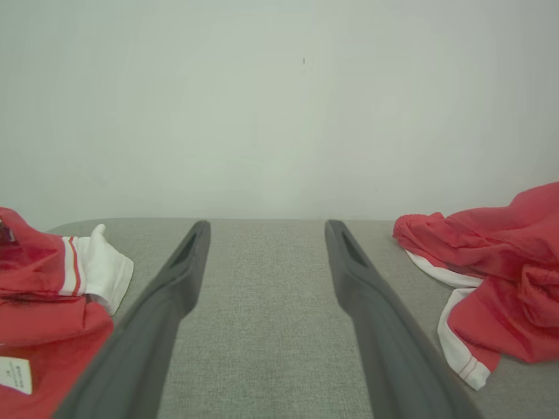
Prompt: Out of the garment @ (x=530, y=274) and the jersey @ (x=7, y=297), which is closer in?
Response: The jersey.

Prompt: Compute the depth of pixel (x=328, y=65) in camera coordinates. I need it in cm.
Response: 52.8 cm.

Prompt: Quick one: depth of pixel (x=531, y=113) (cm)?
Response: 59.9 cm.

Prompt: whats closer to the camera pixel (x=311, y=269) or pixel (x=469, y=39)
Response: Pixel (x=311, y=269).

Prompt: How much larger is the depth of pixel (x=243, y=112) than that of pixel (x=30, y=269) (cm)?
Response: 34.2 cm.

Prompt: Please report the distance between the lens and pixel (x=250, y=29). I need it in cm.
Response: 49.4 cm.

